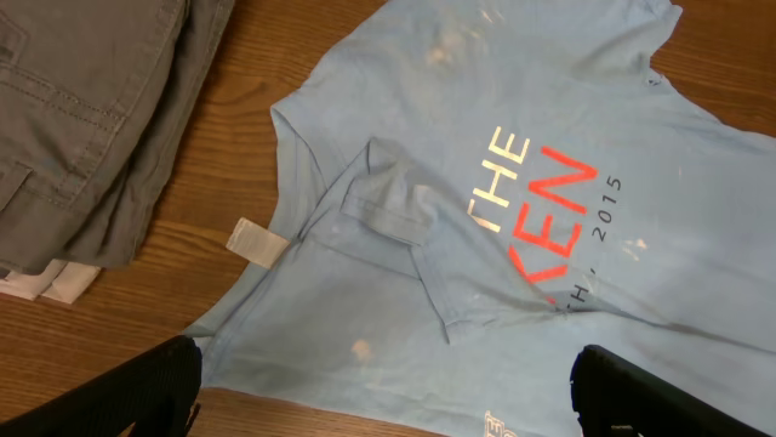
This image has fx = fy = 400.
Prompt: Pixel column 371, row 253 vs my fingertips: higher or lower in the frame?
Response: higher

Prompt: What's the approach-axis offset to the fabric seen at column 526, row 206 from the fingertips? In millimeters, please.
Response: 236 mm

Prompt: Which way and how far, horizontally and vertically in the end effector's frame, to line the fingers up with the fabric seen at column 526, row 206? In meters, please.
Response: 0.117 m right and 0.066 m down

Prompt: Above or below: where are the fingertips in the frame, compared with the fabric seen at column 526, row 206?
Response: below

